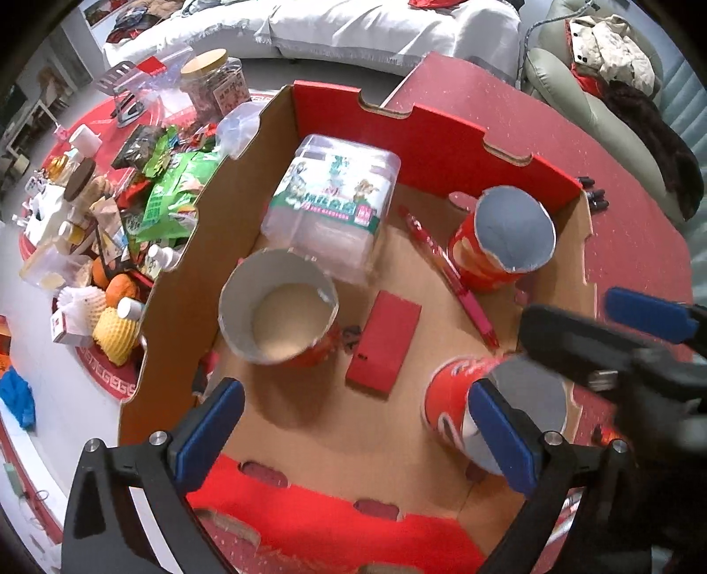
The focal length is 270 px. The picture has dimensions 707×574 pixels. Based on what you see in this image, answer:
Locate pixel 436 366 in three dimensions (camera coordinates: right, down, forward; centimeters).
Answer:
(6.4, 5.3, 19.6)

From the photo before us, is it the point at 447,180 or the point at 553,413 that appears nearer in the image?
the point at 553,413

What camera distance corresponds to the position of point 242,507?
0.12m

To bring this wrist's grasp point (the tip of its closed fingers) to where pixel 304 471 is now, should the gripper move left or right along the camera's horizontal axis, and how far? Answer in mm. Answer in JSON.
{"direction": "left", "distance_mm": 37}

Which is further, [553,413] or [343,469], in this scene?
[343,469]

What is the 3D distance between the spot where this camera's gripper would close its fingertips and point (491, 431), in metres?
0.07

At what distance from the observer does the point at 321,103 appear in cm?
16.5

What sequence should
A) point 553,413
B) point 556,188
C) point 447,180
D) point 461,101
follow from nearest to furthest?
1. point 553,413
2. point 556,188
3. point 447,180
4. point 461,101

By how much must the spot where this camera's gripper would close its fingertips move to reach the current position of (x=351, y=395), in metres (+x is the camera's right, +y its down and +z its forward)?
(-0.001, 0.037, 0.057)

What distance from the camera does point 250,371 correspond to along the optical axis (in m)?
0.18

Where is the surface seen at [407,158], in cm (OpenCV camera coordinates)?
(4.2, -10.9, 18.7)

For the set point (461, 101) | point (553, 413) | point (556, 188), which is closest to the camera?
point (553, 413)

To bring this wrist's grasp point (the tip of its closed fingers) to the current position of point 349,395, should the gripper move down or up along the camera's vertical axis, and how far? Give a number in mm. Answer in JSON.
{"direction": "down", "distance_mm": 36}

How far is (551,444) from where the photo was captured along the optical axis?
55 mm

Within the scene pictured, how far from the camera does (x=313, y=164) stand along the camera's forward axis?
14.6 centimetres

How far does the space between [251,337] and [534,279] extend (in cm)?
24.6

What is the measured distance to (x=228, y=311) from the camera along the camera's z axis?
15.8cm

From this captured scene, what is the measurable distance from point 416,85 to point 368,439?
40.4 cm

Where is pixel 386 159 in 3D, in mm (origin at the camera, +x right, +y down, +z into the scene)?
(20, -85, 148)

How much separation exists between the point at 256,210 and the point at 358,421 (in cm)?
17.5

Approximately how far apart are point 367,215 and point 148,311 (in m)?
0.14

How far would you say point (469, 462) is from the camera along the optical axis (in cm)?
17.9

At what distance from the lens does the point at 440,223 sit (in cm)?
21.6

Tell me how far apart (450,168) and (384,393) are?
17.9 centimetres

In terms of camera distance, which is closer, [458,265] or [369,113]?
[369,113]

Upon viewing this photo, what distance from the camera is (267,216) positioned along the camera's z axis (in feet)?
0.48

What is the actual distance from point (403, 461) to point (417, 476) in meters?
0.02
